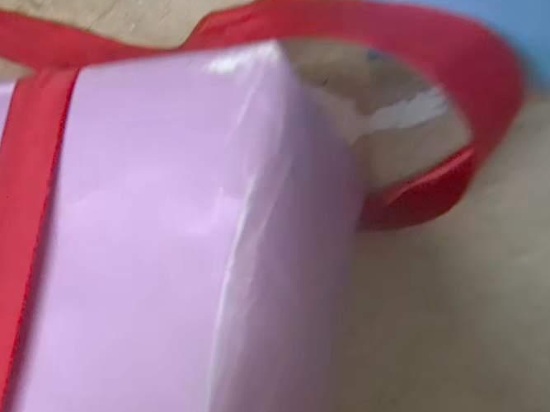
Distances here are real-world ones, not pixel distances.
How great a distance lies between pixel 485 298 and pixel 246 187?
87mm

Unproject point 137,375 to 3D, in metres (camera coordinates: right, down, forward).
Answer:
(-0.024, 0.029, 0.097)

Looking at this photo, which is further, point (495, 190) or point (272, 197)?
point (495, 190)

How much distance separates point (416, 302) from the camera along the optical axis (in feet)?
0.547

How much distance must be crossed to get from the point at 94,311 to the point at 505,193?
11.5 cm

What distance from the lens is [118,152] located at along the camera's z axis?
0.112 metres

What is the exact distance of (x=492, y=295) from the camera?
0.163 metres

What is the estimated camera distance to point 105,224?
4.26 inches

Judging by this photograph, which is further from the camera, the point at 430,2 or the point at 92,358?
the point at 430,2

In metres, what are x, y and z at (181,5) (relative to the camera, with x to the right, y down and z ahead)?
(-0.037, -0.070, 0.224)

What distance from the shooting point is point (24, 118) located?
123 millimetres

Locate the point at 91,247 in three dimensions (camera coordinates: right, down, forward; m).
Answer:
(-0.036, 0.007, 0.108)

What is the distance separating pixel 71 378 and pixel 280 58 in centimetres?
6.7

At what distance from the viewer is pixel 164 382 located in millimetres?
95

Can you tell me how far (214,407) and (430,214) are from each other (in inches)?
3.90

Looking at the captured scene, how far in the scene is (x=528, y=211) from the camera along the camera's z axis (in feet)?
0.550

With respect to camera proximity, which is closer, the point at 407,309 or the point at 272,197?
the point at 272,197

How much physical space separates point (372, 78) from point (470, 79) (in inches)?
1.81

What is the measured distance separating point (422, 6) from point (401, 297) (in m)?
0.068

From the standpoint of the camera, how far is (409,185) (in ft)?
0.571

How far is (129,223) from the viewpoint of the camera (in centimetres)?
10.7
